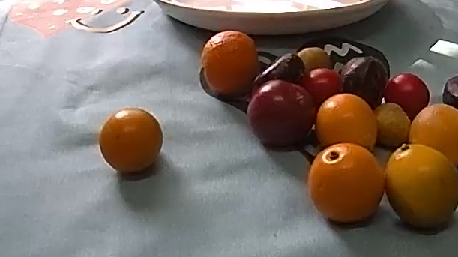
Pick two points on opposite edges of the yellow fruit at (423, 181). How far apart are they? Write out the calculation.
Actual size ≈ 4.0 cm
Edge pixels: (423, 145), (423, 228)
Size in pixels = 228 - 145 = 83 px
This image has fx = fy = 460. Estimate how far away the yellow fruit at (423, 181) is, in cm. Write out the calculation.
Distance = focal length * actual size / size in pixels = 460 * 4.0 / 83 = 22.2 cm
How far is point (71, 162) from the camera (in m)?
0.27
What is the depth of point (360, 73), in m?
0.27
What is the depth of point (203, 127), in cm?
29.5
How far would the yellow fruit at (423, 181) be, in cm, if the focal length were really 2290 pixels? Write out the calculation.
Distance = focal length * actual size / size in pixels = 2290 * 4.0 / 83 = 110.4 cm
